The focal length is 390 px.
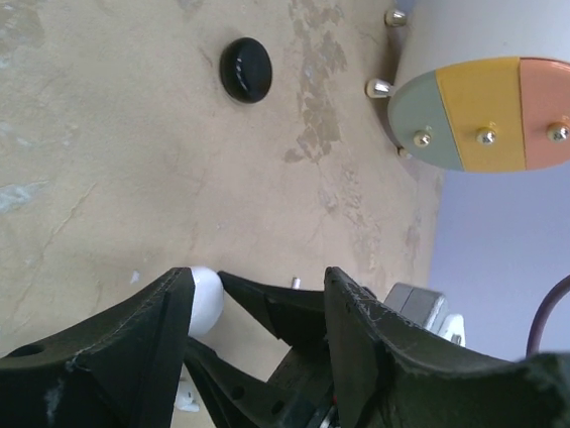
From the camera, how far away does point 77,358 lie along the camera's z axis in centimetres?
6.6

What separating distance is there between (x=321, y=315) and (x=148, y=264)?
11.6cm

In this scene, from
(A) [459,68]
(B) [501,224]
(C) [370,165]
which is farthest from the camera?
(B) [501,224]

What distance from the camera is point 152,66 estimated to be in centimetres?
24.8

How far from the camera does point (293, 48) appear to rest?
373 mm

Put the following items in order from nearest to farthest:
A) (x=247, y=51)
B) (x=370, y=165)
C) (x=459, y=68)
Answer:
(x=247, y=51) → (x=459, y=68) → (x=370, y=165)

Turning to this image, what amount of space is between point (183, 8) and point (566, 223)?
796mm

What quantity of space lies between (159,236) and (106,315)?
0.173 meters

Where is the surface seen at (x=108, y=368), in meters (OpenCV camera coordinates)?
(-0.033, 0.029, 0.072)

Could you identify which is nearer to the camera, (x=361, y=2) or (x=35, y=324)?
(x=35, y=324)

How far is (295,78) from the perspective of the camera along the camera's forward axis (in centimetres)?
37.8

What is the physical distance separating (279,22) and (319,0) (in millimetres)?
82

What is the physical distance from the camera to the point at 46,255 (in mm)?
203

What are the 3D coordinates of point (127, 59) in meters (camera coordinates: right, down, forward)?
(-0.095, -0.094, 0.233)

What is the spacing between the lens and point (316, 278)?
43.9 cm

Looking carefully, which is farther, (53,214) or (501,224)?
(501,224)

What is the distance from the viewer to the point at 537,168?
0.530 metres

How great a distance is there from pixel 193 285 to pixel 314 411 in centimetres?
9.5

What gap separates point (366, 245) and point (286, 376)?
12.92 inches

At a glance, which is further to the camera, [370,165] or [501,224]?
[501,224]

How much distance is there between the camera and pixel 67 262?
0.695 ft

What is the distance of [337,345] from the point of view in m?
0.116

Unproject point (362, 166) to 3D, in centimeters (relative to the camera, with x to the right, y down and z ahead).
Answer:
(10.2, -6.3, 51.9)
